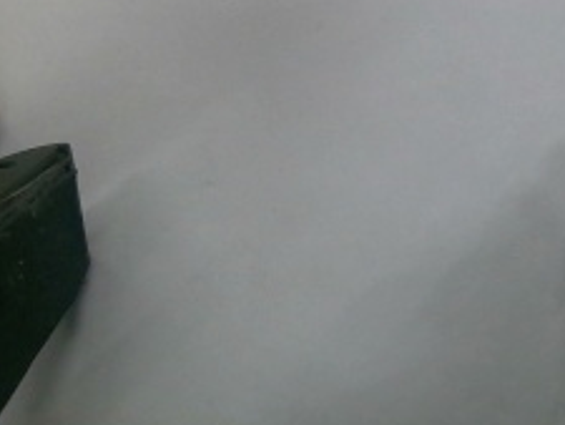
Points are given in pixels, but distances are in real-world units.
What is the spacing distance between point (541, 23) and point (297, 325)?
0.280 ft

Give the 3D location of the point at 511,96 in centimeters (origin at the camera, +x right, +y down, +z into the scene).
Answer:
(4.8, -2.4, 11.0)

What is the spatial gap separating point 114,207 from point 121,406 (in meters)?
0.035

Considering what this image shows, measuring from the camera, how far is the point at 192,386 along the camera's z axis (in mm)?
92

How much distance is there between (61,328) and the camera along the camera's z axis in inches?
3.73

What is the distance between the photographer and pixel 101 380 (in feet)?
0.303

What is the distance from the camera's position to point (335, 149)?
0.106 metres

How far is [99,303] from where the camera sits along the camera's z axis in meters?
0.097

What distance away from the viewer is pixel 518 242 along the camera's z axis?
0.099 m

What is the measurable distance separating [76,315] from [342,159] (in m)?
0.055

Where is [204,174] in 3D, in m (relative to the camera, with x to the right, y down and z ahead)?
(-0.015, -0.007, 0.105)

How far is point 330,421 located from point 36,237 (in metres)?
0.053

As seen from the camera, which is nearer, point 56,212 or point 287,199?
point 56,212

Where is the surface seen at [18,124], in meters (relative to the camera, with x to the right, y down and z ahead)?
(-0.052, -0.017, 0.109)

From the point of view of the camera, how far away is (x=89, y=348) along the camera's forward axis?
0.309 feet

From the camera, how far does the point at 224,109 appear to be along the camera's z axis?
0.359 feet

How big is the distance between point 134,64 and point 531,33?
0.283 feet

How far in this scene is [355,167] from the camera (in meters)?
0.105

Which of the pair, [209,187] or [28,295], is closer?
[28,295]

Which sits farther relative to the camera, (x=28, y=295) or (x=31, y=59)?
(x=31, y=59)
